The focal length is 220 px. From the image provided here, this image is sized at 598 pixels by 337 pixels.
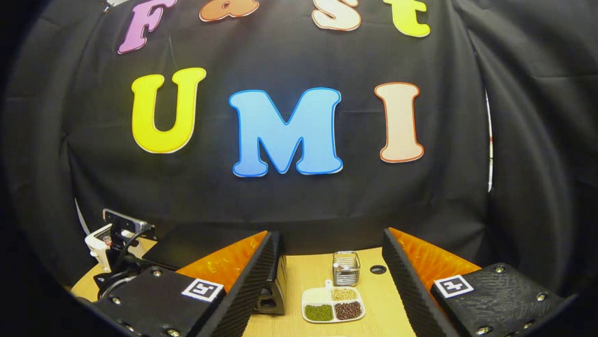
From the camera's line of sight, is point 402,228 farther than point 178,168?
Yes

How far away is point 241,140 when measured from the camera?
2.113 ft

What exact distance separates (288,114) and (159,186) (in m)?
0.54

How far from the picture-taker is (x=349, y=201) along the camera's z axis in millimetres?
702

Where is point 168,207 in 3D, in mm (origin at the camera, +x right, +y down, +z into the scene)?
(-470, 170, 674)

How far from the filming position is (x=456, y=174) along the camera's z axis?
692 millimetres

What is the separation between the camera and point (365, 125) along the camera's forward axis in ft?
2.16

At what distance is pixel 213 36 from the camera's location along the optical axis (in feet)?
1.86

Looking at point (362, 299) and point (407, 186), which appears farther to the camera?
point (407, 186)

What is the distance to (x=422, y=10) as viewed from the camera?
58.5 cm

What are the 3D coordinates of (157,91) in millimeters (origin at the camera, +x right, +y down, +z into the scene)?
(-495, -275, 587)

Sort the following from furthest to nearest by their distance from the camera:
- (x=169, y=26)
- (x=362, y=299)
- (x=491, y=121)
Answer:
(x=491, y=121)
(x=169, y=26)
(x=362, y=299)

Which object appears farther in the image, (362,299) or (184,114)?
(184,114)

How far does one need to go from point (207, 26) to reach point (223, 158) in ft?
1.73

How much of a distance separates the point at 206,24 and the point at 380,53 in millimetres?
640

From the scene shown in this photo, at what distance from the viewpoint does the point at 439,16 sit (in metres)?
0.59

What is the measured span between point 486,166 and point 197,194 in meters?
1.13

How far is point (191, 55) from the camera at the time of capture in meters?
0.57

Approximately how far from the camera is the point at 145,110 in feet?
1.95

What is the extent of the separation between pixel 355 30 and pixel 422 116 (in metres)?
0.43

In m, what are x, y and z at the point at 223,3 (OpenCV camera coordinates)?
(-0.308, -0.658, 0.539)

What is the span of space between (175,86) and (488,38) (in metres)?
1.27

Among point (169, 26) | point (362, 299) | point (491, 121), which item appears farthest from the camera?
point (491, 121)
